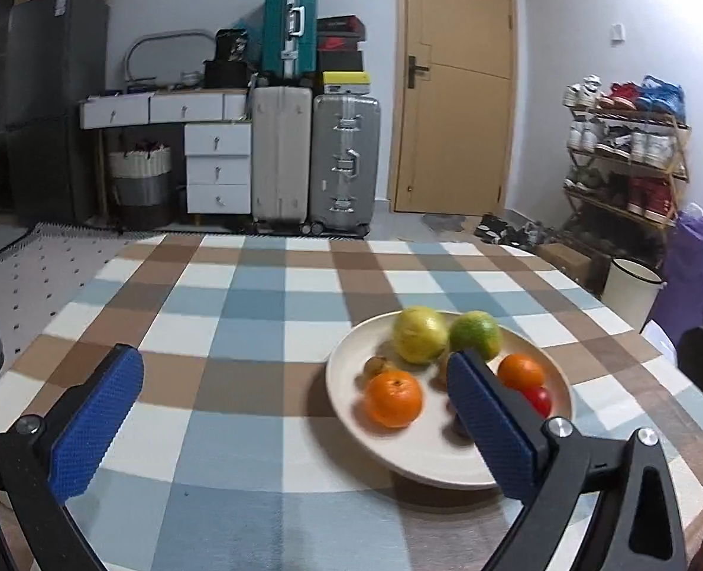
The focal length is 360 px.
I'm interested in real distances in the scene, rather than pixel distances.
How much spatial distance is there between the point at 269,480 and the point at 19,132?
8.619 ft

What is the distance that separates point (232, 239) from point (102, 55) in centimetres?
237.6

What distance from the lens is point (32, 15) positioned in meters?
1.09

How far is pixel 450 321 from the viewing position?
0.40 meters

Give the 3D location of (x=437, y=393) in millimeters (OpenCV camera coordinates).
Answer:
(80, 99, 316)

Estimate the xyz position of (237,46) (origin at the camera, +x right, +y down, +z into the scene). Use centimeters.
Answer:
(-67.6, -150.6, 185.4)

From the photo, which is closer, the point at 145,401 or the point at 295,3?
the point at 145,401

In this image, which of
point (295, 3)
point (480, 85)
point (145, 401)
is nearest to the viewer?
point (145, 401)

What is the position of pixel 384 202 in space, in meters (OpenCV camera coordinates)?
(0.270, -0.649, 2.824)

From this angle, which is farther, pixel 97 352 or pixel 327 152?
pixel 327 152

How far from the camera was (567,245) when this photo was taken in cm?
183.0

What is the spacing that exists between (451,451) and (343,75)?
7.305 ft

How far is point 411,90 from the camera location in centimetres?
244.8

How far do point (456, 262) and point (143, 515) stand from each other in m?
0.59

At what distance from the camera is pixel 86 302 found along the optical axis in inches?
14.41

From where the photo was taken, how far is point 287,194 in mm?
2103

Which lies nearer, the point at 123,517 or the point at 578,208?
the point at 123,517

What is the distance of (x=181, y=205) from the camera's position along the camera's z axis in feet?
7.08

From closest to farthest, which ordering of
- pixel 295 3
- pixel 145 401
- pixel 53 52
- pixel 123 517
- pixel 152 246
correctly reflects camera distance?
pixel 123 517
pixel 145 401
pixel 152 246
pixel 53 52
pixel 295 3

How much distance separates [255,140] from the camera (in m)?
1.93

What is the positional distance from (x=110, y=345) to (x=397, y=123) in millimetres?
2658

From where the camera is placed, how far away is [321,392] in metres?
0.31

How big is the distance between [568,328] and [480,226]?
7.490ft
